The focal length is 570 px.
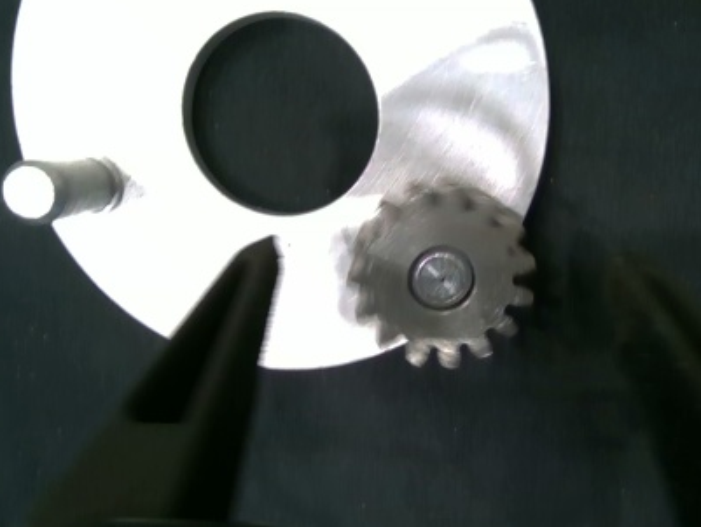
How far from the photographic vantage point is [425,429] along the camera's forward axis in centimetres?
17.1

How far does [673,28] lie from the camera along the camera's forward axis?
0.142 meters

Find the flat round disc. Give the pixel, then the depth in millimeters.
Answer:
(430, 119), 146 millimeters

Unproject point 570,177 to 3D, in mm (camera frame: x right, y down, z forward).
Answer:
(61, -24, 152)

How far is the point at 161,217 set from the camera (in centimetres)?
15.7

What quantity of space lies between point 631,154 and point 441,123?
0.176ft

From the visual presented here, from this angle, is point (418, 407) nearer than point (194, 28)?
No

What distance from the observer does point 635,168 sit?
0.150 metres

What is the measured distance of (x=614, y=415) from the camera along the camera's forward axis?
0.165m

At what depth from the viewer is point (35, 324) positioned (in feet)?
0.568

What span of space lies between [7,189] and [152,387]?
74mm

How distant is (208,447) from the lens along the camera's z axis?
8.0 centimetres

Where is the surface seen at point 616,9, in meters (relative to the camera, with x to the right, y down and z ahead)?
(0.069, -0.066, 0.142)

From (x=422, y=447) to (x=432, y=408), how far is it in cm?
1.3

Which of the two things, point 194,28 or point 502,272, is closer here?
point 502,272

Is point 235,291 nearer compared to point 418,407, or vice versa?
point 235,291

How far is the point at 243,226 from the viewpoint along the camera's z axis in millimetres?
156

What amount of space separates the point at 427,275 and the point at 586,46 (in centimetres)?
7.7
